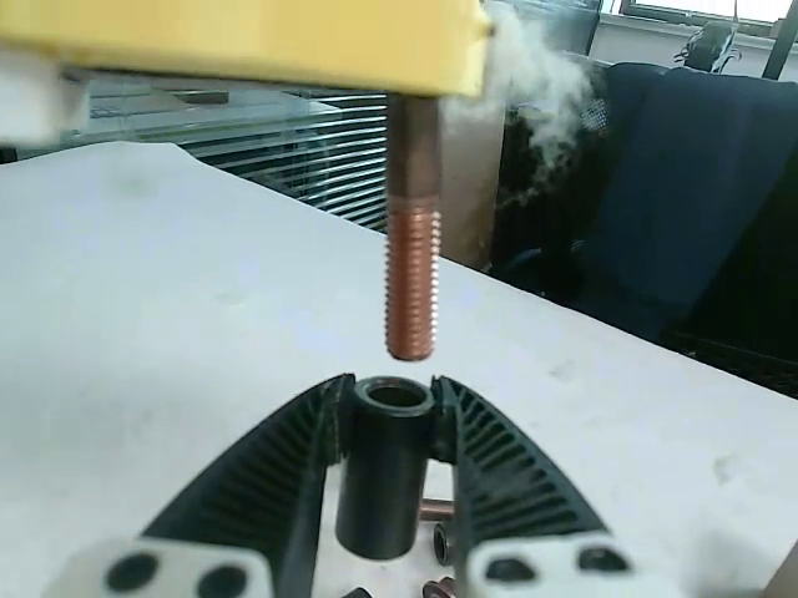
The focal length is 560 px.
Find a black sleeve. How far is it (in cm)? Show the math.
Position in the image: (384, 471)
Opposite edges: (383, 560), (389, 377)
Size in the image = √((389 - 383)² + (560 - 377)²) = 183 px
True size ≈ 4.1 cm
Distance from the camera = focal length × true size / size in the image = 560 × 4.1 / 183 = 12.5 cm
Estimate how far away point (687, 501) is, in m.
0.309
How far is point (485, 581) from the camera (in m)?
0.073
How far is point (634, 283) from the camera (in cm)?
49.6
